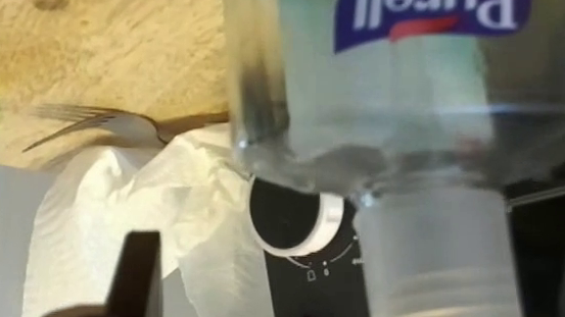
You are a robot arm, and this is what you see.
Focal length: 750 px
Q1. How far back from the lens is the point at (x=454, y=64)? No need to be exact.
A1. The depth is 5 inches.

Q2. Which is nearer in depth, the point at (x=247, y=85) or the point at (x=549, y=309)?
A2. Looks like the point at (x=247, y=85).

Q3. From this vantage point, how far off is the point at (x=29, y=152)? No need to be exact.
A3. The depth is 17 inches.

Q4. For the point at (x=386, y=99) and the point at (x=162, y=42), whose distance to the camera is larger?
A4. Farther: the point at (x=162, y=42)

